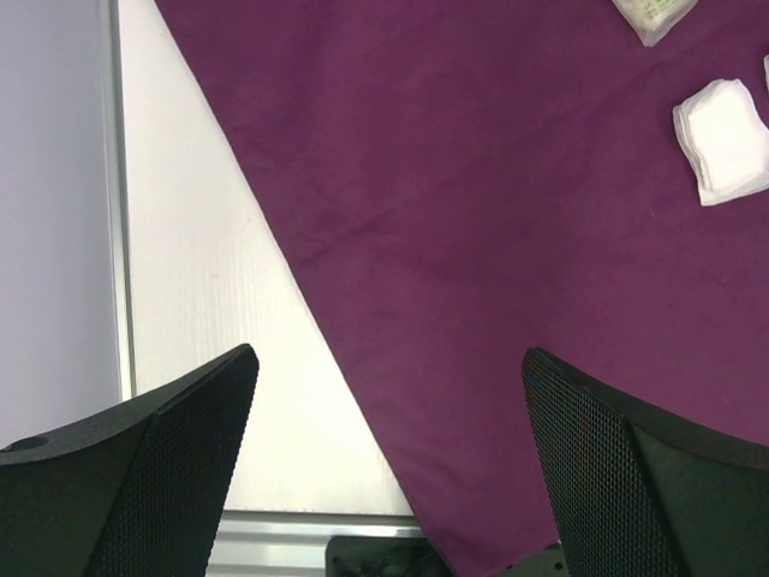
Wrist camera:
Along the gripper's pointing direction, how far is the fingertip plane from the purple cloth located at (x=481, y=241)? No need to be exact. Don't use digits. eighteen centimetres
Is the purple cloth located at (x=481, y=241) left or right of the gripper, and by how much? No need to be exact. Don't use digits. right: seven centimetres
